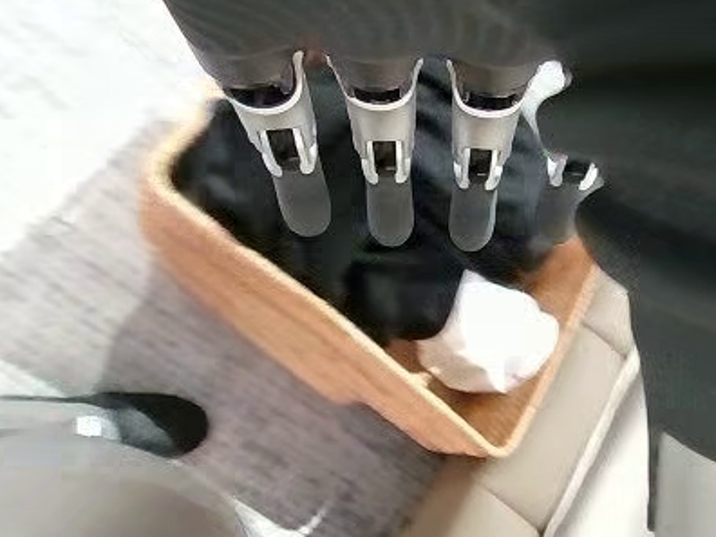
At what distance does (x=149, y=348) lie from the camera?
0.59 metres

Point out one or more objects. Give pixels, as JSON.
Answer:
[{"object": "white cloth", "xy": [485, 342]}, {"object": "black garment", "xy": [375, 272]}]

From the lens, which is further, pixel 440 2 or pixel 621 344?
pixel 621 344

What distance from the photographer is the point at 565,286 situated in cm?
58.2

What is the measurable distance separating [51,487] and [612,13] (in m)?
0.20

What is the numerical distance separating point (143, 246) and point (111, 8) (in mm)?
262

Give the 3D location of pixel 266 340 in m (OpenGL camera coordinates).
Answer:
(-0.093, -0.075, -0.585)

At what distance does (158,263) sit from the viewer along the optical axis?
622mm

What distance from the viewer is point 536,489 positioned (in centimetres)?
46.4

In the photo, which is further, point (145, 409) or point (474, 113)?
point (145, 409)

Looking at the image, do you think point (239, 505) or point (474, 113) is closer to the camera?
point (474, 113)

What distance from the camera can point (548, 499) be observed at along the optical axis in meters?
0.46

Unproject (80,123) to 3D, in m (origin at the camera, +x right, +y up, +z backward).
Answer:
(-0.276, 0.140, -0.635)

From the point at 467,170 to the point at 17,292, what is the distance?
53.8 centimetres

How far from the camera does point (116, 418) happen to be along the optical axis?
1.729ft

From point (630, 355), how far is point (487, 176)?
47.1cm

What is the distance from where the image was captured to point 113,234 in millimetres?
614

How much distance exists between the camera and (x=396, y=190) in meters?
0.18
